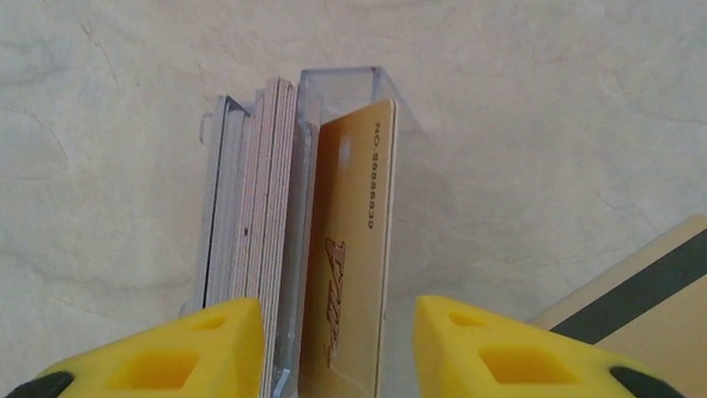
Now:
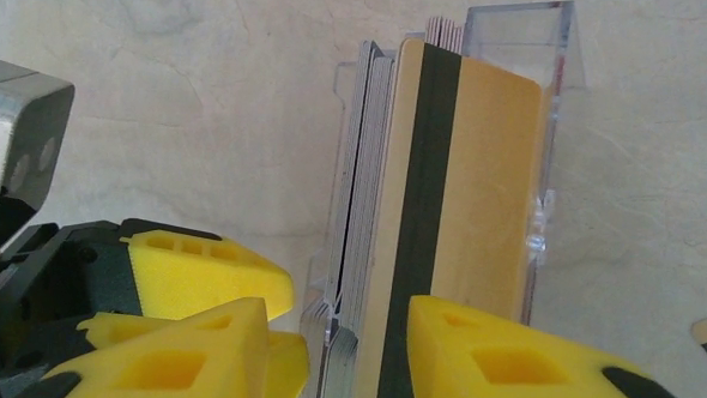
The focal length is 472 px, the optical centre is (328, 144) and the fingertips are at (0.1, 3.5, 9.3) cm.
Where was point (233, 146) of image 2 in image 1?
[101, 199]
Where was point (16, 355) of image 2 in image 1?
out of view
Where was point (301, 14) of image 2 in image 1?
[170, 66]
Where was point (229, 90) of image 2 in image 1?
[97, 141]
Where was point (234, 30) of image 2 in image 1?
[101, 80]
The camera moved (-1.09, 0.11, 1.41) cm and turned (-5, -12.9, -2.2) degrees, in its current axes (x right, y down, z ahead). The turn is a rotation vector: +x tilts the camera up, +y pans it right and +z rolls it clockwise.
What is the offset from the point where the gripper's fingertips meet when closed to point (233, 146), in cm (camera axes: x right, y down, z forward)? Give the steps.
Match in image 1: (101, 199)
Lens distortion: small, but the point shifts too little to triangulate reliably
Estimated depth ≈ 27.6 cm
Right of the camera = (x − centre x) × depth ÷ focal length = (233 − 328) × 27.6 ÷ 472 = -5.6 cm
Down from the camera = (y − centre y) × depth ÷ focal length = (146 − 144) × 27.6 ÷ 472 = 0.1 cm
Offset = (right, down, depth) − fingertips = (-5.6, 0.1, 27.6) − (0.1, 3.5, 9.3) = (-5.7, -3.4, 18.3) cm
Between the fingers? no
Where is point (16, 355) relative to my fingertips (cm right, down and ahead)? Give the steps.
Match in image 1: out of view, so can't triangulate
Estimated depth ≈ 11.6 cm
Right of the camera ≈ -7.8 cm
Down from the camera ≈ 5.3 cm
Offset = (right, down, depth) − fingertips = (-7.8, 5.3, 11.6) − (0.1, 3.5, 9.3) = (-7.9, 1.8, 2.3) cm
Between the fingers? no
